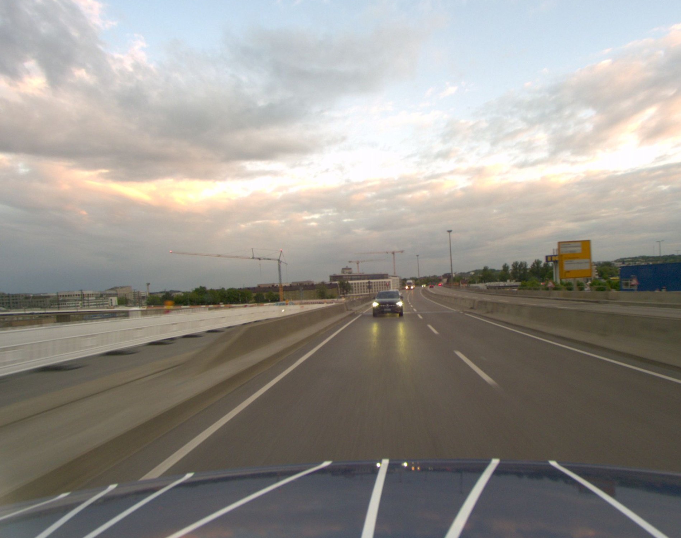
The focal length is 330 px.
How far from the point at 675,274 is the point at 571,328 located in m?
71.4

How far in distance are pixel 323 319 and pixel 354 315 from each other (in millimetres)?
6122

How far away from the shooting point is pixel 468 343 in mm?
9382

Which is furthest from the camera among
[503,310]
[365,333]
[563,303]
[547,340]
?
[563,303]

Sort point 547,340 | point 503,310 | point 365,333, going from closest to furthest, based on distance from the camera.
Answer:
point 547,340 → point 365,333 → point 503,310

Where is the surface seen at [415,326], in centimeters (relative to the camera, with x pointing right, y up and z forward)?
(345, -260, 1427)

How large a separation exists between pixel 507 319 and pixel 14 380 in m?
16.1

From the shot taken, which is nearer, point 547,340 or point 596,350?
point 596,350

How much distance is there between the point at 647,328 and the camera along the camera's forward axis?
628 cm

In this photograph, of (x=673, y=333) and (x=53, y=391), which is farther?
(x=53, y=391)

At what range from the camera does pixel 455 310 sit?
22583 millimetres

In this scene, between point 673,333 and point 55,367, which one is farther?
point 55,367

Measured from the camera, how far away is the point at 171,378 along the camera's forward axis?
21.3 ft

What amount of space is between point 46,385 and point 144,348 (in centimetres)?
542

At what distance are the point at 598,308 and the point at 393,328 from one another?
13.2 m

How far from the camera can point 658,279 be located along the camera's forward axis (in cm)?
5706

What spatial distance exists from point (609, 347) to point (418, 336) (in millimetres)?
5715

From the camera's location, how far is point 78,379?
8144mm

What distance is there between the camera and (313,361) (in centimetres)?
792

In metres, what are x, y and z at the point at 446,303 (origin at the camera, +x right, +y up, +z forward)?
(10.73, -3.42, 31.09)

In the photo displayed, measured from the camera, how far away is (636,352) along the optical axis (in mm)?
6234

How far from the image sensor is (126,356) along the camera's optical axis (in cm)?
1065

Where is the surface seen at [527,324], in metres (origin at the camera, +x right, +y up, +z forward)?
(7.56, -2.22, 12.08)
